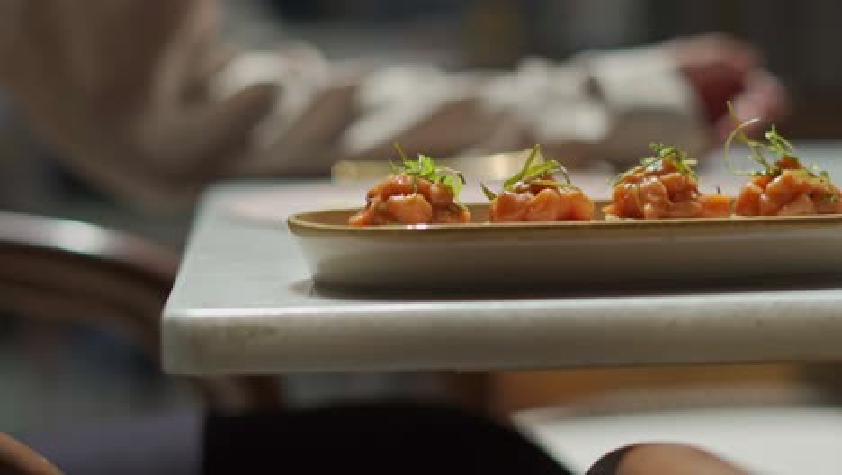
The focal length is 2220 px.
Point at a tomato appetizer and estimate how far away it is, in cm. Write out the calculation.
Location: (414, 197)
Opposite edges: (351, 216), (463, 184)
Span in pixels = √((463 - 351)² + (216 - 184)²) = 116 px
True span ≈ 4.9 cm
Distance from the camera = focal length × true span / span in pixels = 2220 × 4.9 / 116 = 93.8 cm
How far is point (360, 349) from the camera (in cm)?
85.4
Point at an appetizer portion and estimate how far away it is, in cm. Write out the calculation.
Location: (664, 189)
Opposite edges: (612, 186), (729, 198)
Span in pixels = √((729 - 612)² + (198 - 186)²) = 118 px
True span ≈ 5.0 cm
Distance from the camera = focal length × true span / span in pixels = 2220 × 5.0 / 118 = 94.1 cm
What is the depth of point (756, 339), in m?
0.863
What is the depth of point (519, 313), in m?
0.859
